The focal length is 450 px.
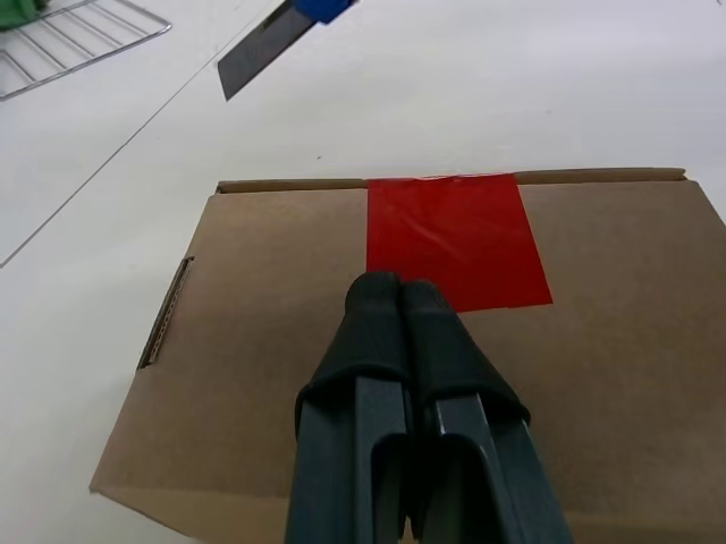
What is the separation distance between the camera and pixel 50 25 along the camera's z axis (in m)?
0.416

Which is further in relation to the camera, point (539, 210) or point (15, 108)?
point (15, 108)

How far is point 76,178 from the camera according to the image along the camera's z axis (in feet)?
0.954

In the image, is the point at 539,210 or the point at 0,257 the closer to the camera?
the point at 539,210

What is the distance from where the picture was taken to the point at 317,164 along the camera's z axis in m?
0.264

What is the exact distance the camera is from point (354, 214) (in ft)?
0.430

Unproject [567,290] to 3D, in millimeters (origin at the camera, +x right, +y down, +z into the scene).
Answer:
(49, 4, 107)

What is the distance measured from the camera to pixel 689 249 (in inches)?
4.38

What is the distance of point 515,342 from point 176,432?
0.247 feet

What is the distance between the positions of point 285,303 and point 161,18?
0.437 metres

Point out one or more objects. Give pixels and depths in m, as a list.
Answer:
- red tape [456,238]: 0.122 m

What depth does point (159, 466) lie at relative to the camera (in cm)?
8.8

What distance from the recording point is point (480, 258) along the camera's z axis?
0.116 meters

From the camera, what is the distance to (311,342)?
104 millimetres

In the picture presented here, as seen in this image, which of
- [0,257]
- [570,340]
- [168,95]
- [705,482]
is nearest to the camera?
[705,482]

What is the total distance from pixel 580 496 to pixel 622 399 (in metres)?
0.023

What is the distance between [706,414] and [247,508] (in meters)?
0.092

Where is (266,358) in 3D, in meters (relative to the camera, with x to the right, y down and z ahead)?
(-0.022, 0.020, 0.102)
